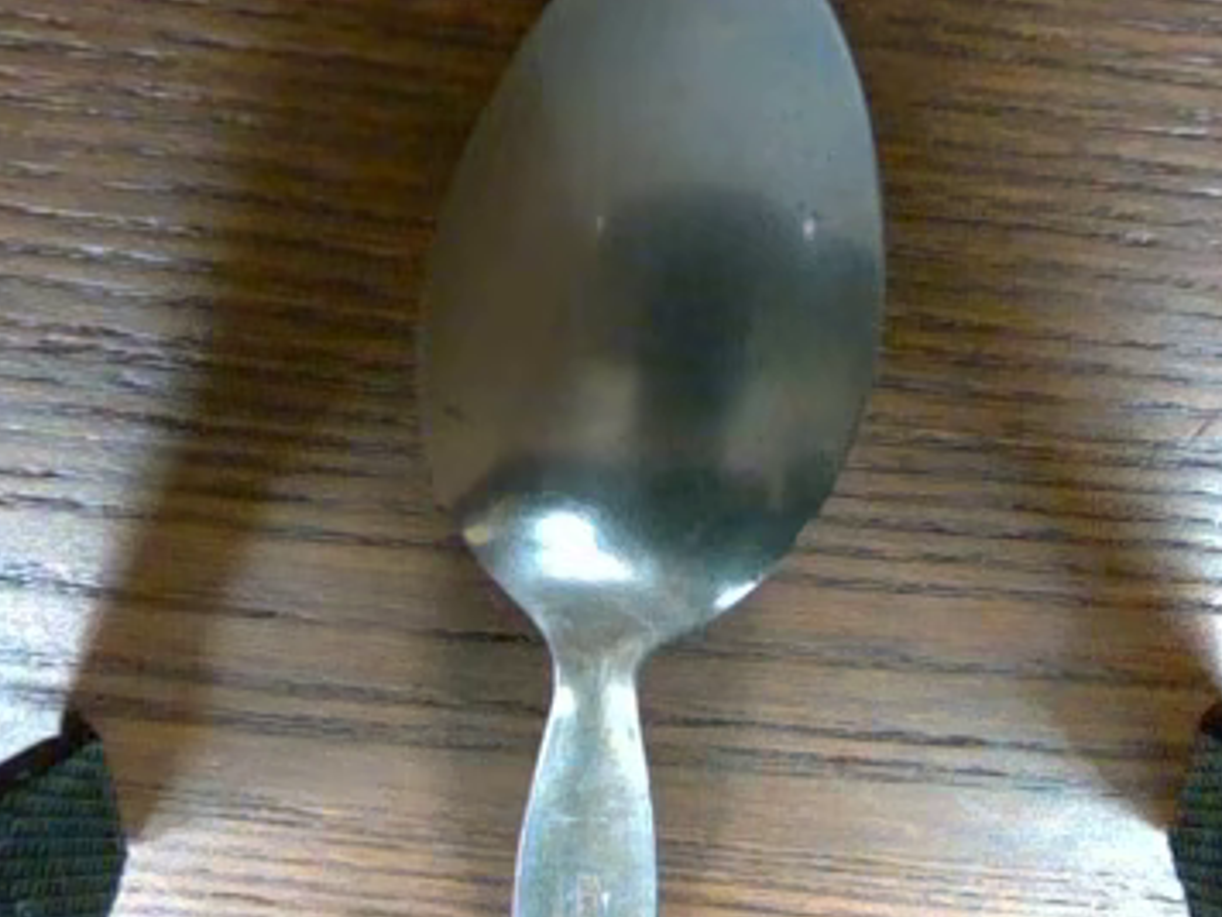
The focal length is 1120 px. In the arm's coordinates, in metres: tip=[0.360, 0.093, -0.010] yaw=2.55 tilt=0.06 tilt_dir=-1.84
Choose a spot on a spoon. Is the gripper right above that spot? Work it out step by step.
Spoon: at (657, 259)
Going straight down, the gripper lands at: (644, 792)
Offset right in the picture ≈ 0.001 m
Offset up in the picture ≈ 0.050 m
Picture right, in the arm's axes = (cos(yaw), sin(yaw)) = (cos(2.55), sin(2.55)) = (-0.830, 0.558)
Picture up, in the arm's axes = (-sin(yaw), cos(yaw)) = (-0.558, -0.830)
Move = offset right · picture right + offset up · picture up = 0.001 · (-0.830, 0.558) + 0.050 · (-0.558, -0.830) = (-0.029, -0.041) m
Target = tip + move = (0.360, 0.093) + (-0.029, -0.041) = (0.331, 0.052) m
Length of the move = √((-0.029)² + (-0.041)²) = 0.050 m
Lined up (within 0.02 m)? 0.050 ≥ 0.02, so no
